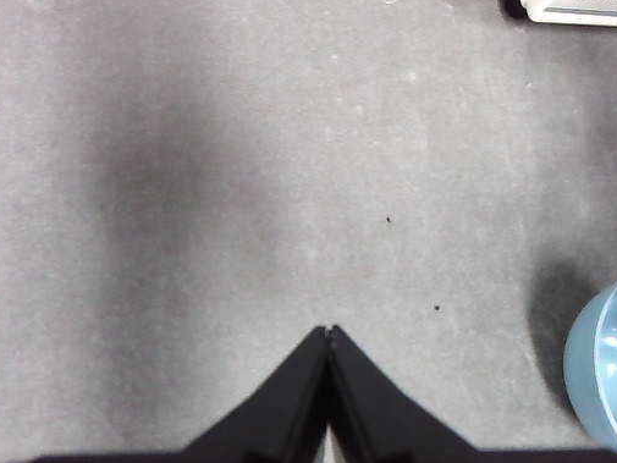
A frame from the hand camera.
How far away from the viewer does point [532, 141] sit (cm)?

Its depth is about 38.6 cm.

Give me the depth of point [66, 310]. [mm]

About 282 mm.

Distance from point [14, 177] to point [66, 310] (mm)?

They're about 76 mm apart.

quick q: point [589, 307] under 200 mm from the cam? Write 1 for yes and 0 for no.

0

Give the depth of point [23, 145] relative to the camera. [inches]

I'd say 11.8 in.

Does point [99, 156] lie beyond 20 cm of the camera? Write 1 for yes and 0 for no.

1

